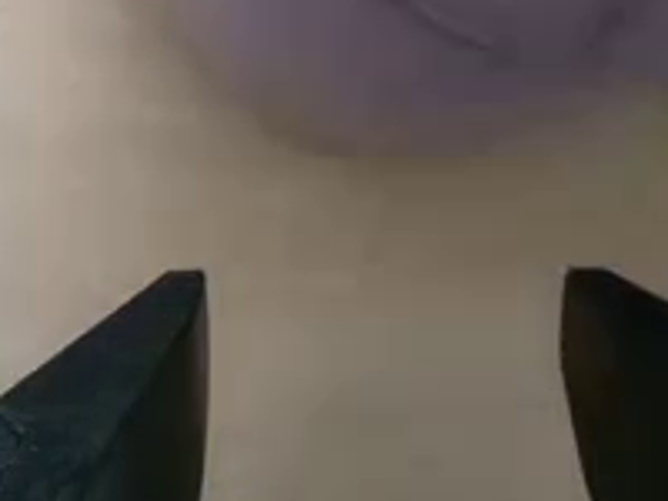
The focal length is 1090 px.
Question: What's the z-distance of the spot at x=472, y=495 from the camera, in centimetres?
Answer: It's 13.8 centimetres away.

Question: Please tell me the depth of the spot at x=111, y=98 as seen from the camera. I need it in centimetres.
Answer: 13.4 centimetres.

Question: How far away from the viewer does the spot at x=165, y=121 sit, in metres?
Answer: Depth: 0.136 metres.

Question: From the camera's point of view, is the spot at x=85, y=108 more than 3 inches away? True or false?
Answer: True.

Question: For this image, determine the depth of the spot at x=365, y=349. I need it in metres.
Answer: 0.138 metres.

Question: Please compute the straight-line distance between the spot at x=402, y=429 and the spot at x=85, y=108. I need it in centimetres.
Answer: Looks like 5.6 centimetres.

